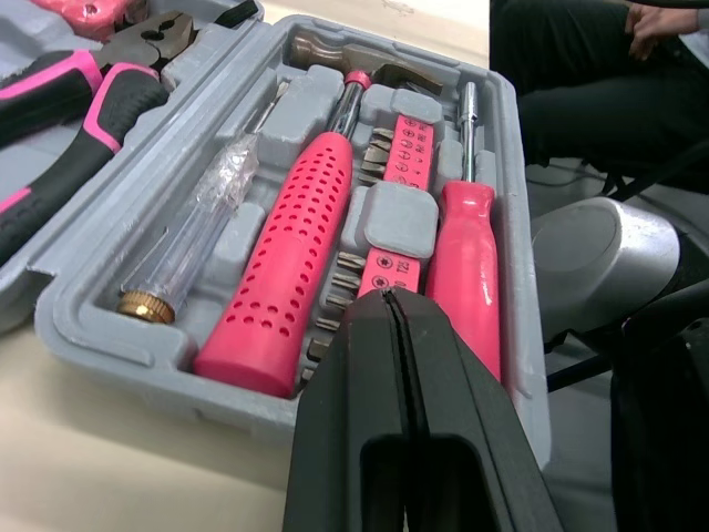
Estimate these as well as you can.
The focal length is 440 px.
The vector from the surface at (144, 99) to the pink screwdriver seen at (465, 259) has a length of 12.4 cm.
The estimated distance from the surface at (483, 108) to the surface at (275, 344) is 15.9 cm.
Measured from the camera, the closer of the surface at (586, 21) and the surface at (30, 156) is the surface at (30, 156).
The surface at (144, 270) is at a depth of 11.4 cm.
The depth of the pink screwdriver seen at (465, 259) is 12.6 cm.
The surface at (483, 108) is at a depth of 20.4 cm.
